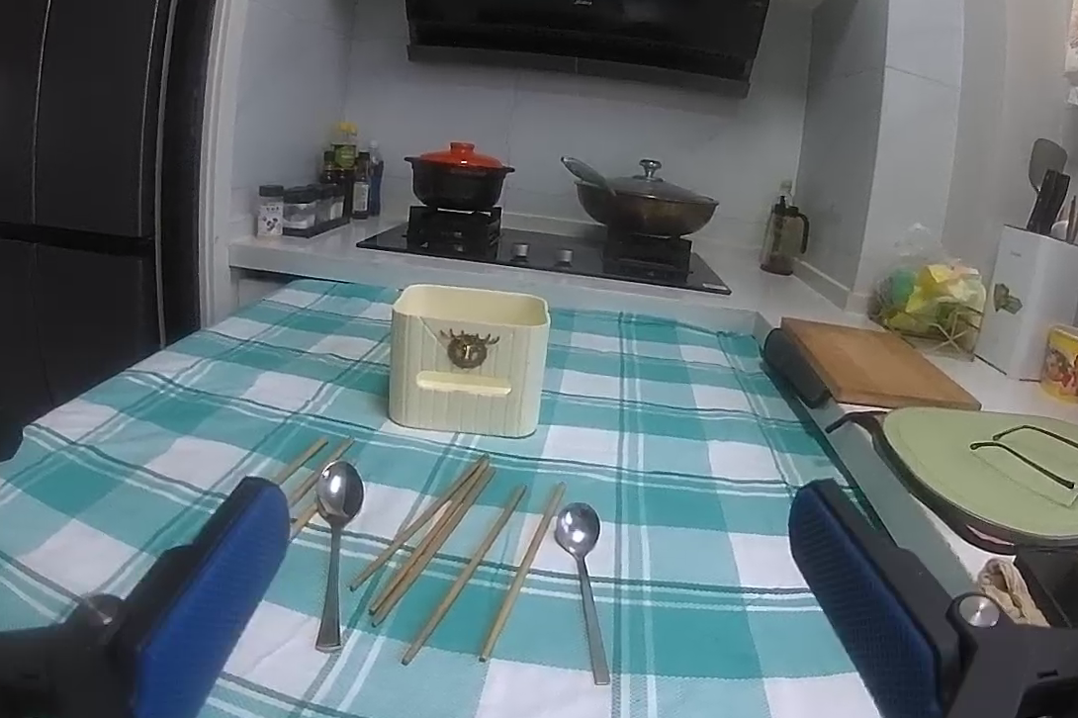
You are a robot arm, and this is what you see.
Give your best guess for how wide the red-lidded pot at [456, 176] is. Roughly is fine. I'd estimate 201 millimeters.
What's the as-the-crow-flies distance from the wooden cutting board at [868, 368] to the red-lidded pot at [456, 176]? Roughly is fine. roughly 902 millimeters
